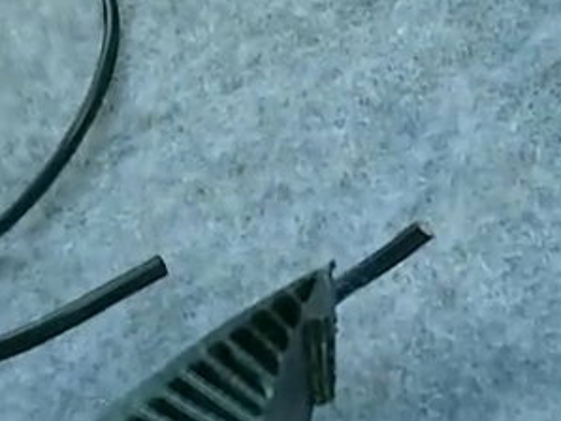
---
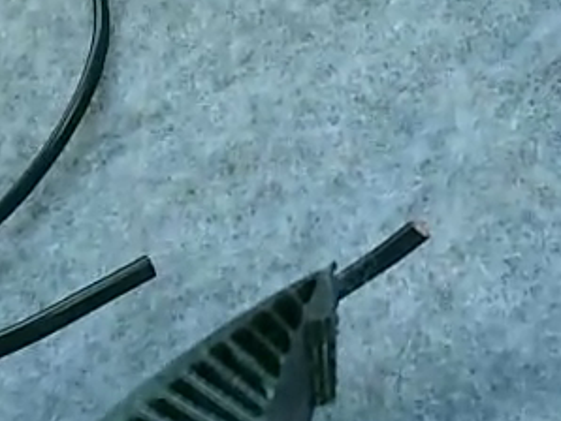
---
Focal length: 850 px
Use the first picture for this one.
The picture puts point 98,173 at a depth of 8.4 inches.
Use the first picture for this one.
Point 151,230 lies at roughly 8.0 inches from the camera.
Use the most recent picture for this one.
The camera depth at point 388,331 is 6.6 inches.
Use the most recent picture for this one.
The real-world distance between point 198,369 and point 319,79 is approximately 3.8 inches.
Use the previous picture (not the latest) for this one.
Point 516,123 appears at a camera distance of 6.8 inches.
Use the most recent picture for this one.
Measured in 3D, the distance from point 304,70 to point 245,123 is 0.7 inches.
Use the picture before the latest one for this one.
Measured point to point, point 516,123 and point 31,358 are 4.8 inches apart.
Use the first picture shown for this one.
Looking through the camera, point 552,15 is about 6.9 inches away.
